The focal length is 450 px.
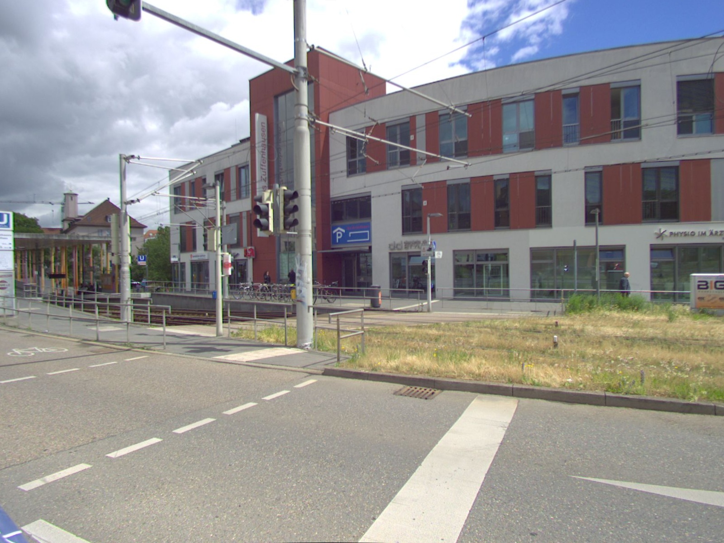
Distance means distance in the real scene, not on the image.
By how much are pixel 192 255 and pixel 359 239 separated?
21.7 m

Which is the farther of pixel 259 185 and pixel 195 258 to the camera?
pixel 195 258

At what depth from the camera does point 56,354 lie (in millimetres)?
9637

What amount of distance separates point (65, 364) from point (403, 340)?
7583mm

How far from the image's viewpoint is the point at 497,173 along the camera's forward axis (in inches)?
978

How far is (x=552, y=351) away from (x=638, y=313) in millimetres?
9930

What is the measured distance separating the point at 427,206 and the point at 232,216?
1918 cm

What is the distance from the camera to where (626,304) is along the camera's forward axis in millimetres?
17641

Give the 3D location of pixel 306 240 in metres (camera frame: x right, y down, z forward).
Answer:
(-1.18, -0.65, 9.49)

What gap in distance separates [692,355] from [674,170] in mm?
17961

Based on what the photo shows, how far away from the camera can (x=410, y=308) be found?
22485 millimetres

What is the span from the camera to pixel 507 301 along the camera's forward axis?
20.3 meters

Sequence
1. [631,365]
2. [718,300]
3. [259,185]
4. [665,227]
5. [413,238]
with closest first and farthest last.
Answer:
1. [631,365]
2. [718,300]
3. [665,227]
4. [413,238]
5. [259,185]

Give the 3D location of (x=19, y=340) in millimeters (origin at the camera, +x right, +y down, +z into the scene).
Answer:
(-9617, 1884, 12090)

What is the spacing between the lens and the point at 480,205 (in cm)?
2524

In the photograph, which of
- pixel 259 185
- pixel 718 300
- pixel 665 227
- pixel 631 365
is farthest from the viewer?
pixel 259 185

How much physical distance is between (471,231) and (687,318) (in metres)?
11.6

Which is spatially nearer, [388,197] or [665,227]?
[665,227]

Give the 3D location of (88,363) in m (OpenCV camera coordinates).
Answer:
(-5.39, 1.76, 8.59)

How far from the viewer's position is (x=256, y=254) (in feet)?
114

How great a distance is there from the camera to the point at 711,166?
22.4m

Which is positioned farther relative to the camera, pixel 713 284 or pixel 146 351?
pixel 713 284

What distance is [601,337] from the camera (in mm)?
11029
